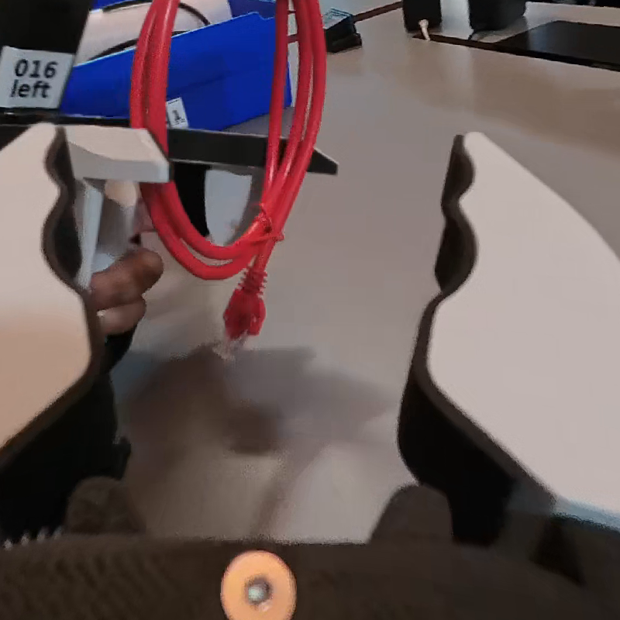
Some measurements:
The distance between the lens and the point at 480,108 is 51 cm.
